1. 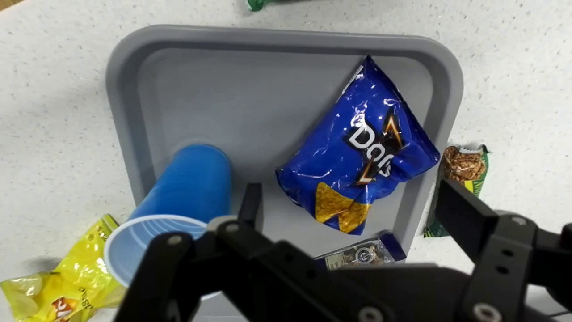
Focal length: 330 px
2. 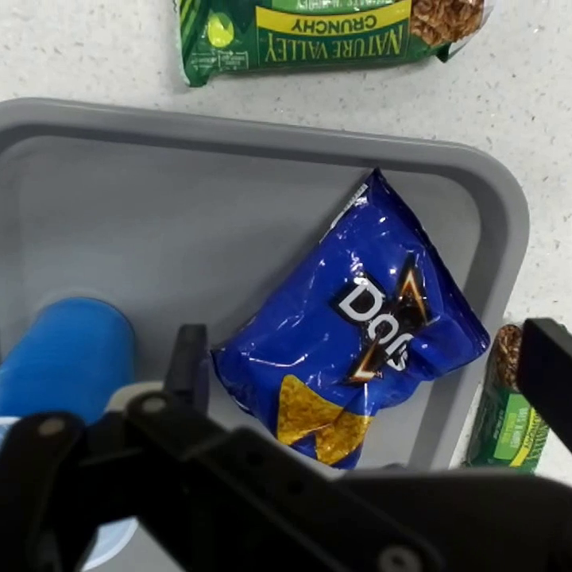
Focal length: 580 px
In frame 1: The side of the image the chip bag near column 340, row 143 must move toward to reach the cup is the left.
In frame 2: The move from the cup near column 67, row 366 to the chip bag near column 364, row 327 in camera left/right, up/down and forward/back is 13.7 centimetres right, 1.5 centimetres up and 2.9 centimetres forward.
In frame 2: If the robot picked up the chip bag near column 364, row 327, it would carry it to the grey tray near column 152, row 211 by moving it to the left in the frame.
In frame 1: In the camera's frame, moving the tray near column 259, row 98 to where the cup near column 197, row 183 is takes 4.4 centimetres left, 7.4 centimetres down and 4.4 centimetres back.
